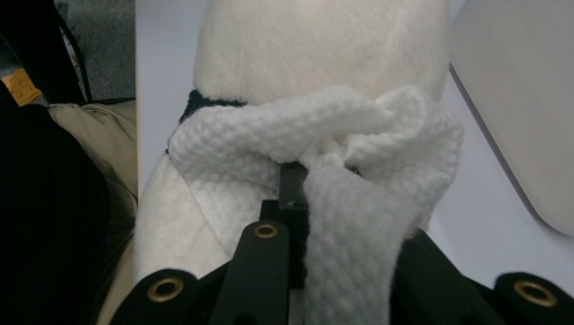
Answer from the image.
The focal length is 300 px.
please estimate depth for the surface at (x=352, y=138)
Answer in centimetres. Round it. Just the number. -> 10
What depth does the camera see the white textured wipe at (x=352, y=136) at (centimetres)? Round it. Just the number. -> 10
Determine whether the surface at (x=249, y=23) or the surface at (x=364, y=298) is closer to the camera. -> surface at (x=364, y=298)
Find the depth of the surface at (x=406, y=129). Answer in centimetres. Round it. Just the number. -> 10
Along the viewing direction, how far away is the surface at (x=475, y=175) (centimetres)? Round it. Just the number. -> 27
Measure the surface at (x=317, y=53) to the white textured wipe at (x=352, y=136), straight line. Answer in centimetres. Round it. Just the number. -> 4
